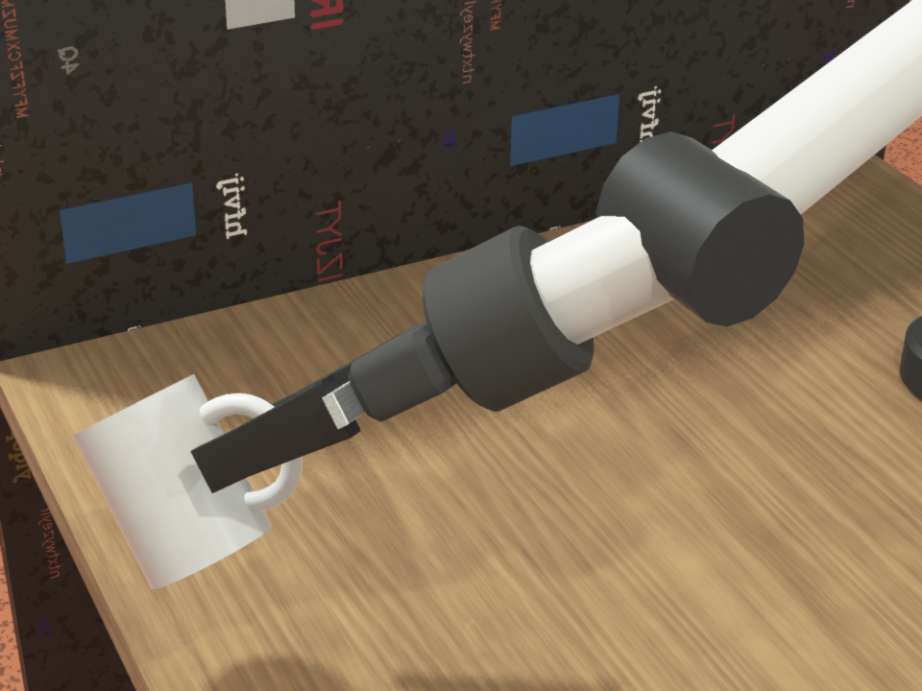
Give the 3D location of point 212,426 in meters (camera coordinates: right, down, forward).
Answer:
(-0.119, 0.039, 0.839)

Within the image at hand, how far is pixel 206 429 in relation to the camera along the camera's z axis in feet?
2.735

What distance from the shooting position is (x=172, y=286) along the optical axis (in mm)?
1172

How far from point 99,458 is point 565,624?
10.67 inches

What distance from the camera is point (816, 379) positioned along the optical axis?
1138 mm

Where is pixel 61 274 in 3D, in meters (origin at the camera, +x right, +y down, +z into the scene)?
(-0.257, -0.045, 1.130)

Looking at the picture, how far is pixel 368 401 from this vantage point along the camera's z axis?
0.763m

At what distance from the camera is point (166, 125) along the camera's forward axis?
1.109 meters

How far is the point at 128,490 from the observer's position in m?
0.821

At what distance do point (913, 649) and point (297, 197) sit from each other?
504mm

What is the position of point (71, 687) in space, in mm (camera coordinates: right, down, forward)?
(-291, 256, 1310)

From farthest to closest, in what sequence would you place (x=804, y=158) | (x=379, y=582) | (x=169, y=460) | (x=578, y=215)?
1. (x=578, y=215)
2. (x=379, y=582)
3. (x=169, y=460)
4. (x=804, y=158)

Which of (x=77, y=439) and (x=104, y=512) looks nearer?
(x=77, y=439)

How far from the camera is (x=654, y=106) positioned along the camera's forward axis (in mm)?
1282

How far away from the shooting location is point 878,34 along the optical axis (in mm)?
817

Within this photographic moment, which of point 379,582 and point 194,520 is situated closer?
point 194,520

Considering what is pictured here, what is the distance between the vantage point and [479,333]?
0.750 m

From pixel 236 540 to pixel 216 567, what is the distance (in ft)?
0.508

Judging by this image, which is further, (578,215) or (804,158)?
(578,215)

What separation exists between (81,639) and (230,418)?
29.6 centimetres

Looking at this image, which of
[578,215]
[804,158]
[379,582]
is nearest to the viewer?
[804,158]

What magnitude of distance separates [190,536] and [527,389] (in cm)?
17.8

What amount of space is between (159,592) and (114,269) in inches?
10.69
